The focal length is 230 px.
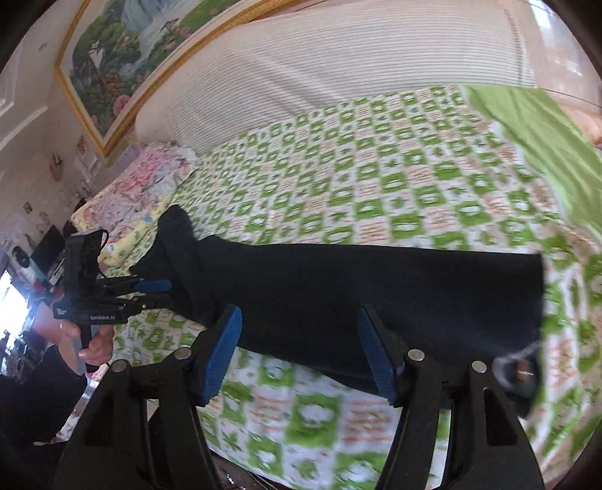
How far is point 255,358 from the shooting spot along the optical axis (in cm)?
20.1

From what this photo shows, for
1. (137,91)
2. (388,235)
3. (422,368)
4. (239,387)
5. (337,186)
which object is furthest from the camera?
(137,91)

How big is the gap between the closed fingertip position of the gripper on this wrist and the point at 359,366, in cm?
5.7

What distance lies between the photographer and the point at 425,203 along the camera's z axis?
0.245m

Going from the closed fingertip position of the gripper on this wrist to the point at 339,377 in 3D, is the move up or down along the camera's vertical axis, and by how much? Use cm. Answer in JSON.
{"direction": "down", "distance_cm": 5.7}

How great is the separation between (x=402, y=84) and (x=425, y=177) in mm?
367

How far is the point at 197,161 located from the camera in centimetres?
72.5

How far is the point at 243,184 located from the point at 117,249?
440 mm

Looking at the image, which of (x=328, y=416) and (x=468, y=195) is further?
(x=468, y=195)

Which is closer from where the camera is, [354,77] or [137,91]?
[354,77]

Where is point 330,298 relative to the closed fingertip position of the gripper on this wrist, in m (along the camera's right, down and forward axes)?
(0.022, 0.002, 0.045)

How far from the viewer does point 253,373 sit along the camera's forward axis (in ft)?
0.626

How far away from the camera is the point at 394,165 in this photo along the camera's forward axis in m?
0.321

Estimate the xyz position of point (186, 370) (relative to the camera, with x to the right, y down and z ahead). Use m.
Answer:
(-0.040, 0.043, 0.066)

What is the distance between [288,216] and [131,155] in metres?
1.398

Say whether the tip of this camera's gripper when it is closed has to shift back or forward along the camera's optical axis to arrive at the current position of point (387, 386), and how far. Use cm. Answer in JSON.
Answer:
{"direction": "back", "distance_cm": 6.3}

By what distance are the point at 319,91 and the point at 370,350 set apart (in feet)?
2.069

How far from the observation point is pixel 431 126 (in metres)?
0.344

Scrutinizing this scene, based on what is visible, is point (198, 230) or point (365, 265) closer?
point (365, 265)

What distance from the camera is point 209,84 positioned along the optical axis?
536 millimetres

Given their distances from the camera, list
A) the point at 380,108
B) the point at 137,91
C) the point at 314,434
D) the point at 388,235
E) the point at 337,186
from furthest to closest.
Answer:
the point at 137,91
the point at 380,108
the point at 337,186
the point at 388,235
the point at 314,434

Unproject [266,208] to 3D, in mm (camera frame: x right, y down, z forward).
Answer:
(-63, -72, 421)

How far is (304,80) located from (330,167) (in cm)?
32.4

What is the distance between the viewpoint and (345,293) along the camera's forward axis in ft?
0.553

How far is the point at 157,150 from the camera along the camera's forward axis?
0.664 m

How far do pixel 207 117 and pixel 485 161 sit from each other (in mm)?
754

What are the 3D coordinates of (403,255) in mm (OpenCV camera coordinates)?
(78, 6, 164)
